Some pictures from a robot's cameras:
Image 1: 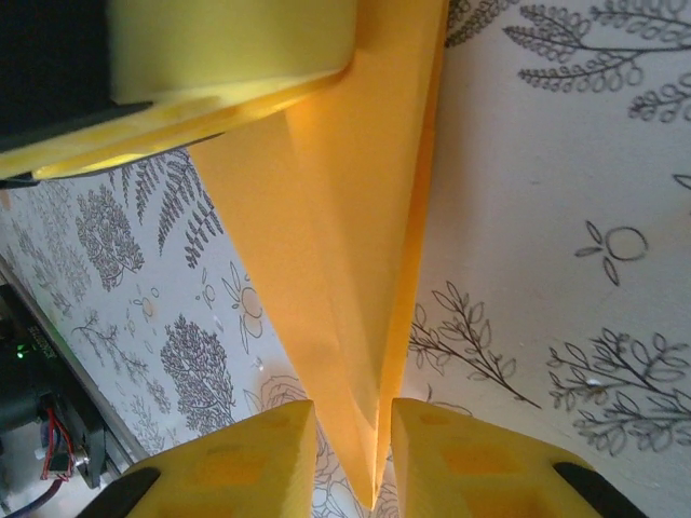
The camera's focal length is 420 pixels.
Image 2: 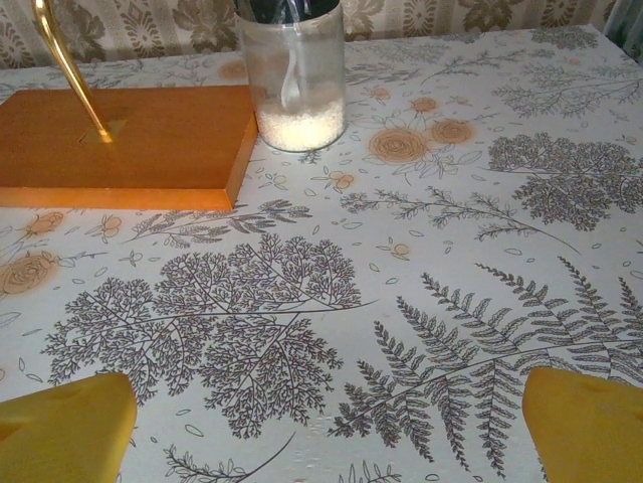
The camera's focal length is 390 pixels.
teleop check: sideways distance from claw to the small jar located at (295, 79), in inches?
0.7 in left.
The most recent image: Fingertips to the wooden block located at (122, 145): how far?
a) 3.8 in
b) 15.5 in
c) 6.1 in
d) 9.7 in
d
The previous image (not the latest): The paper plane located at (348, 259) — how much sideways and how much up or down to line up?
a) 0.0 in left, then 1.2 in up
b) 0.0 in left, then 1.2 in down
a
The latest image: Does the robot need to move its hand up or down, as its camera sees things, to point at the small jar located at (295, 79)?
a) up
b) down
a
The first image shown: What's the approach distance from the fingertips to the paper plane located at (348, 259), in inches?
0.6 in.
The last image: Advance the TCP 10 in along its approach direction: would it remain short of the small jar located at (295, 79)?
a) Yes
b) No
b
